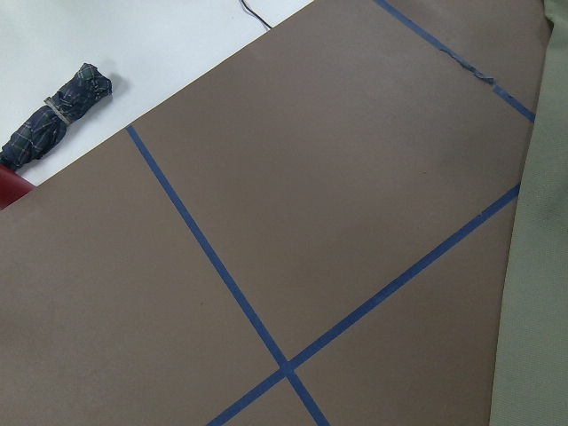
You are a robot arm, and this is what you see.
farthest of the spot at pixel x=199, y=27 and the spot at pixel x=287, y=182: the spot at pixel x=199, y=27
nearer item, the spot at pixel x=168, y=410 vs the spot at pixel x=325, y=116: the spot at pixel x=168, y=410
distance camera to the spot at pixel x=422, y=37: 56.1 centimetres
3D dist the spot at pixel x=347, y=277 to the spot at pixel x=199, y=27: 59.6 centimetres
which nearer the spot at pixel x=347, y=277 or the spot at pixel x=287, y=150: the spot at pixel x=347, y=277
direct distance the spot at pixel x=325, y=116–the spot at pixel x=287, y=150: 6.7 centimetres
